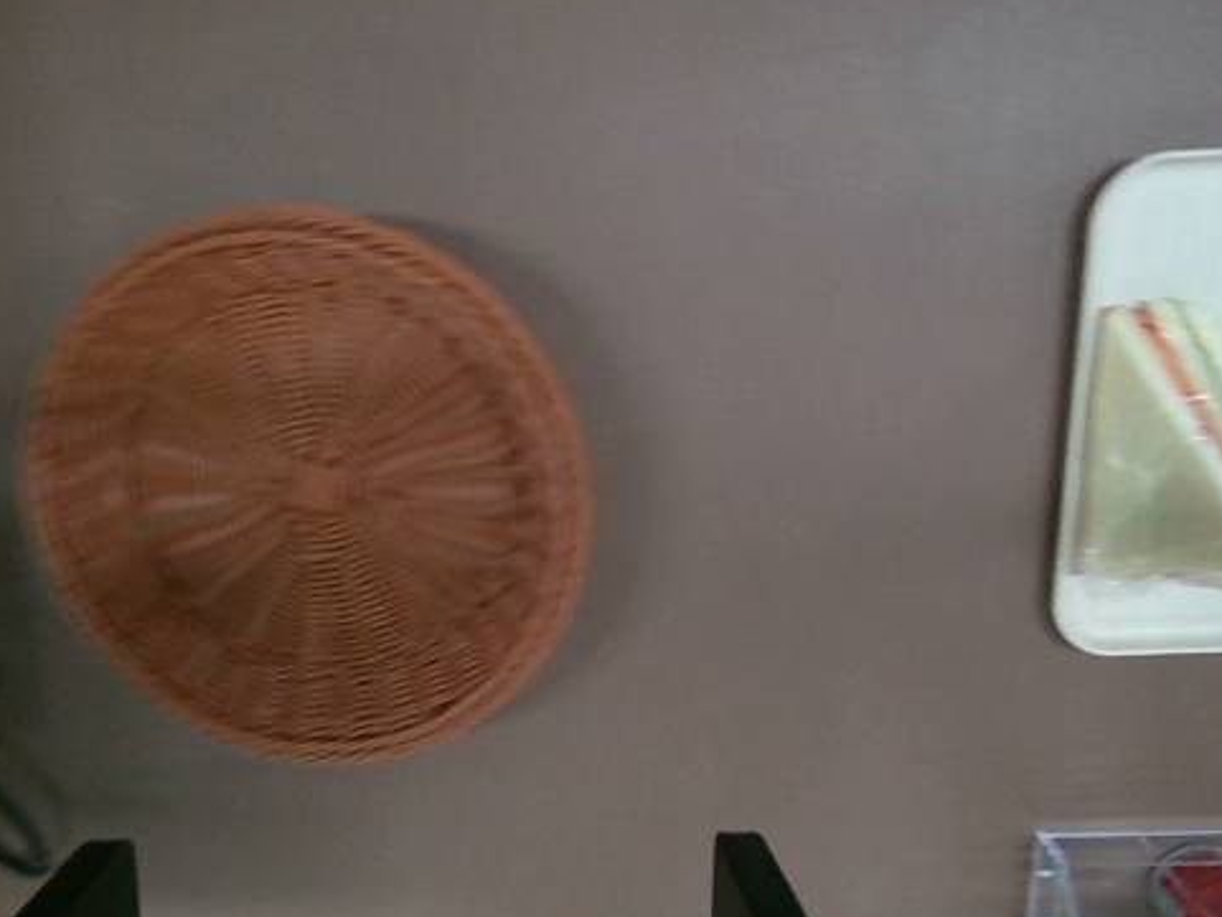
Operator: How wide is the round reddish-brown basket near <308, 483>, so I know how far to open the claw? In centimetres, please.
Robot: Approximately 29.2 cm
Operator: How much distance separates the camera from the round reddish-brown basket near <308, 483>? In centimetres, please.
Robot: Approximately 54.1 cm
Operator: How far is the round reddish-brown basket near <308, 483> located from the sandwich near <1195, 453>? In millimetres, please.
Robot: Approximately 474 mm
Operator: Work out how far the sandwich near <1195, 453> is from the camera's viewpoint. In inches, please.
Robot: Approximately 20.3 in
